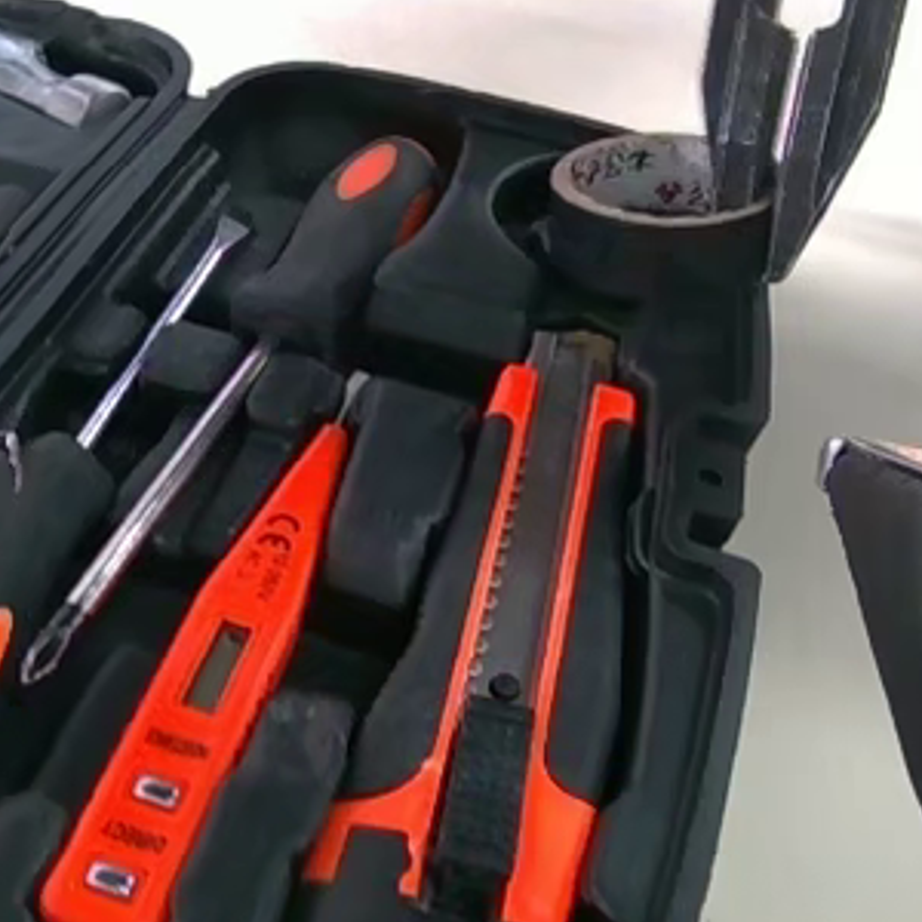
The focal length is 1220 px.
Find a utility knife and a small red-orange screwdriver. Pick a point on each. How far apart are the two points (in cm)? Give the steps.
Utility knife: at (511, 646), depth ≈ 19.3 cm
Small red-orange screwdriver: at (192, 705), depth ≈ 18.0 cm
Difference in the image plane ≈ 5.0 cm
Depth difference = 19.3 - 18.0 = 1.3 cm
Total distance = sqrt(difference in the image plane^2 + depth difference^2) = sqrt(5.0^2 + 1.3^2) = 5.2 cm
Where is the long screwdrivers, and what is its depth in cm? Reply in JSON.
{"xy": [342, 250], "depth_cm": 26.2}
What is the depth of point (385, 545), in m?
0.206
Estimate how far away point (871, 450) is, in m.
0.099
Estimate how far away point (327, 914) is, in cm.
15.9
